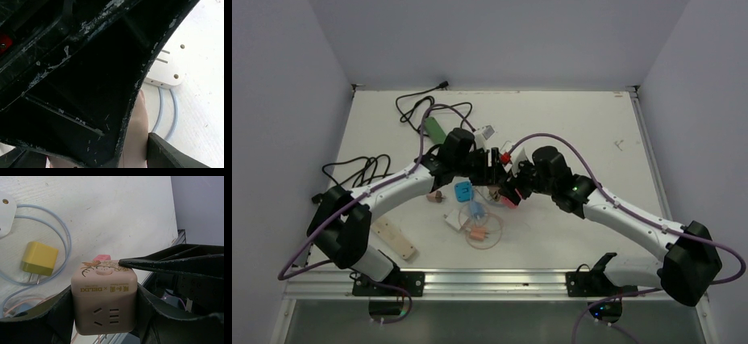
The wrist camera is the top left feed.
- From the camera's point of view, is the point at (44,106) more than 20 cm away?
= no
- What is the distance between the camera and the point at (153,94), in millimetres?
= 308
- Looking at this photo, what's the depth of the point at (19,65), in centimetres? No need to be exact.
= 7
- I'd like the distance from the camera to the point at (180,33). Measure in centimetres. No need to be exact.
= 33
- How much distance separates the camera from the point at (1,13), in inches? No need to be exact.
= 3
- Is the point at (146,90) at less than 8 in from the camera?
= no
